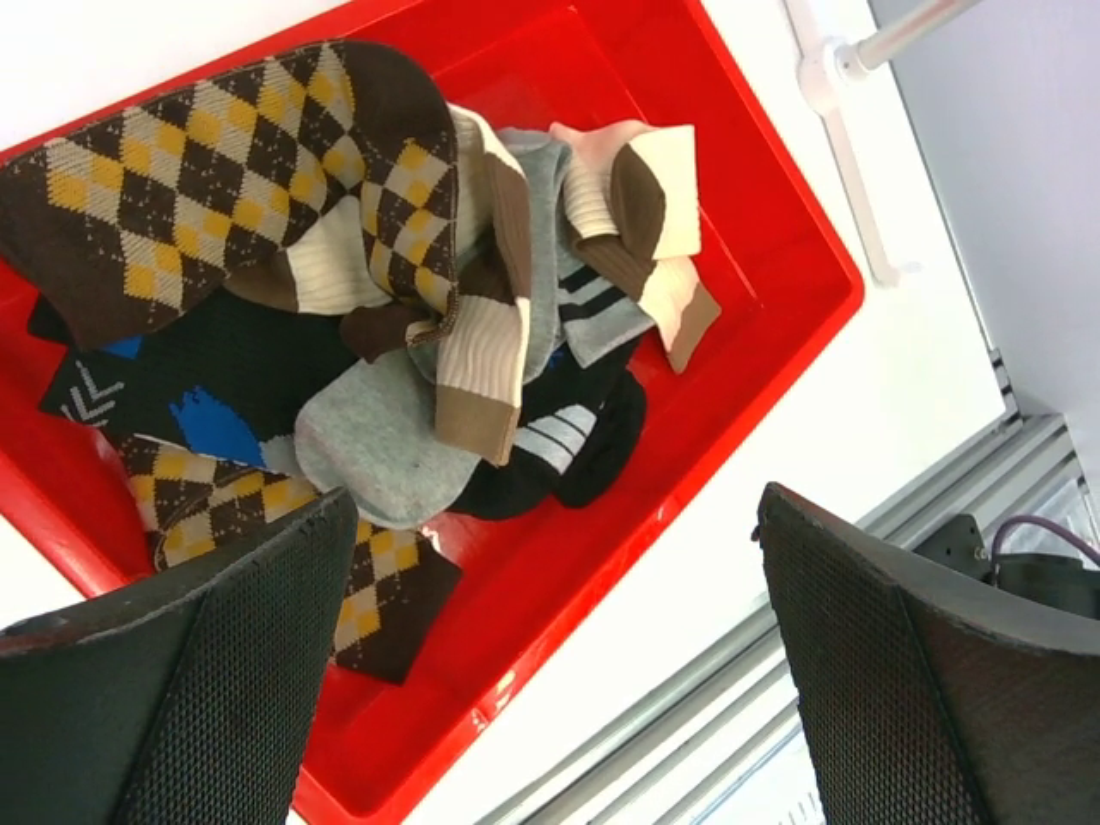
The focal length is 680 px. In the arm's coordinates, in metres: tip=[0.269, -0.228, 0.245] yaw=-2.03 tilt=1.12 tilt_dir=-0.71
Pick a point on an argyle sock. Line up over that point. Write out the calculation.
Argyle sock: at (200, 502)
Going straight down, the gripper lands at: (350, 520)
Error right in the picture ≈ -0.071 m
Error up in the picture ≈ 0.007 m
Picture right, in the arm's axes = (cos(yaw), sin(yaw)) = (cos(-2.03), sin(-2.03)) = (-0.443, -0.896)
Picture up, in the arm's axes = (-sin(yaw), cos(yaw)) = (0.896, -0.443)
Move = error right × picture right + error up × picture up = -0.071 × (-0.443, -0.896) + 0.007 × (0.896, -0.443) = (0.038, 0.061) m
Goal = tip + move = (0.269, -0.228) + (0.038, 0.061) = (0.307, -0.167) m
Distance to move = √(0.038² + 0.061²) = 0.072 m
Already lined up (within 0.02 m)? 0.072 ≥ 0.02, so no
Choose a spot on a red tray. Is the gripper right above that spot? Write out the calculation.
Red tray: at (586, 64)
Going straight down, the gripper lands at: (350, 520)
Error right in the picture ≈ 0.136 m
Error up in the picture ≈ 0.306 m
Picture right, in the arm's axes = (cos(yaw), sin(yaw)) = (cos(-2.03), sin(-2.03)) = (-0.443, -0.896)
Picture up, in the arm's axes = (-sin(yaw), cos(yaw)) = (0.896, -0.443)
Move = error right × picture right + error up × picture up = 0.136 × (-0.443, -0.896) + 0.306 × (0.896, -0.443) = (0.214, -0.257) m
Goal = tip + move = (0.269, -0.228) + (0.214, -0.257) = (0.483, -0.485) m
Distance to move = √(0.214² + (-0.257)²) = 0.334 m
Lined up (within 0.02 m)? 0.334 ≥ 0.02, so no
